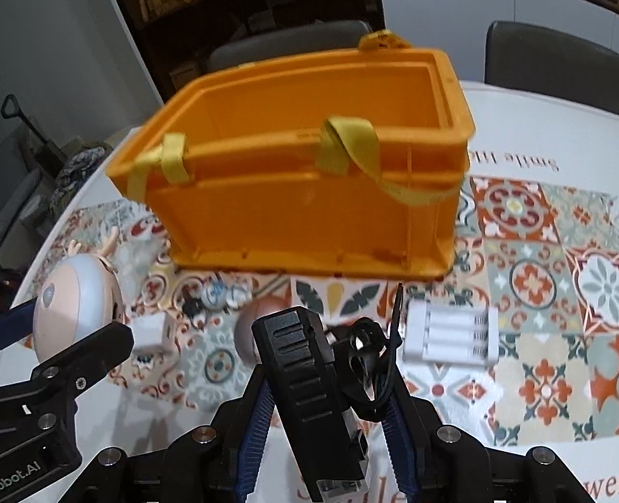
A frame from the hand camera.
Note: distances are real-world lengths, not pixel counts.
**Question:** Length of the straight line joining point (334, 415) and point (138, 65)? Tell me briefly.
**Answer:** 179.6 cm or so.

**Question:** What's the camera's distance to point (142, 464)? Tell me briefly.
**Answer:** It's roughly 6.2 cm from the lens.

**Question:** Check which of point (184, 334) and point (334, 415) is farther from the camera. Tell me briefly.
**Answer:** The farther one is point (184, 334).

